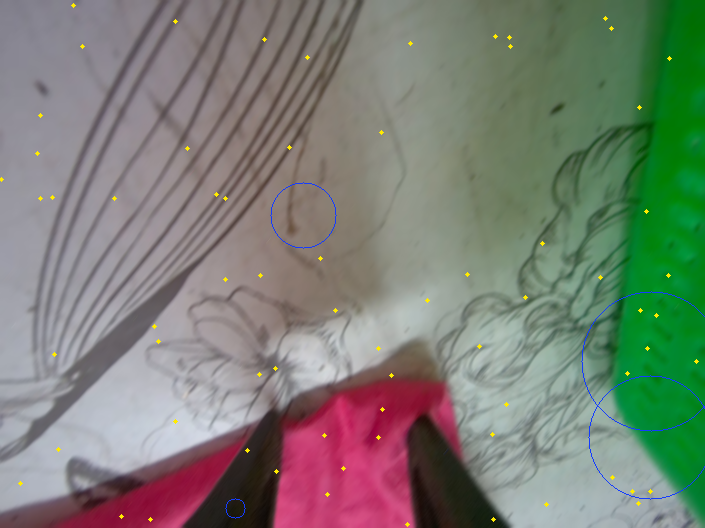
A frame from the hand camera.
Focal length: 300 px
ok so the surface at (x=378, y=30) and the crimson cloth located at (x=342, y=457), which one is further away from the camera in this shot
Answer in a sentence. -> Of the surface at (x=378, y=30) and the crimson cloth located at (x=342, y=457), the camera is farther from the crimson cloth located at (x=342, y=457).
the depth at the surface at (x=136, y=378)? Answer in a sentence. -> The surface at (x=136, y=378) has a depth from the camera of 0.083 m.
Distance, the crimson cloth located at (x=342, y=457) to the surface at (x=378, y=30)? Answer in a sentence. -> Going straight from the crimson cloth located at (x=342, y=457) to the surface at (x=378, y=30) covers 0.115 m.
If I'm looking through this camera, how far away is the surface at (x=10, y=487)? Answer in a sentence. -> Measured from the camera, the surface at (x=10, y=487) is 0.091 m away.
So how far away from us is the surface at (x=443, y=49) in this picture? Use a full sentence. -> The camera's distance to the surface at (x=443, y=49) comes out to 0.063 m.
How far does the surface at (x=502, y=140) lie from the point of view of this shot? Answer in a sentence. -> Looking through the camera, the surface at (x=502, y=140) is about 0.073 m away.
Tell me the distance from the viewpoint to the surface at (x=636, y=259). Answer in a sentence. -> The range from the camera to the surface at (x=636, y=259) is 0.089 m.
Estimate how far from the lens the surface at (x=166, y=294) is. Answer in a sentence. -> Measured from the camera, the surface at (x=166, y=294) is 0.074 m away.
